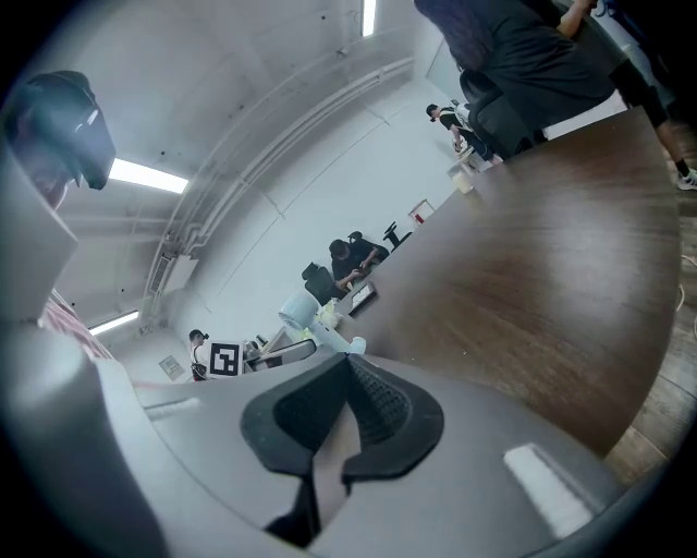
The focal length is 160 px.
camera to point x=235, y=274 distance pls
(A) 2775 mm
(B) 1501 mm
A
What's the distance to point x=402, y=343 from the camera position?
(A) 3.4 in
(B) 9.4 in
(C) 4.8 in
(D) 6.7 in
B
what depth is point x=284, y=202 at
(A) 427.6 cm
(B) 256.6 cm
B
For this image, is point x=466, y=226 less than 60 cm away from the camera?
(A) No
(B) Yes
B
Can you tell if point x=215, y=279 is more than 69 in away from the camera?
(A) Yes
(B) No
A
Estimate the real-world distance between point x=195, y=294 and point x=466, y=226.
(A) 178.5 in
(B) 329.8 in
A
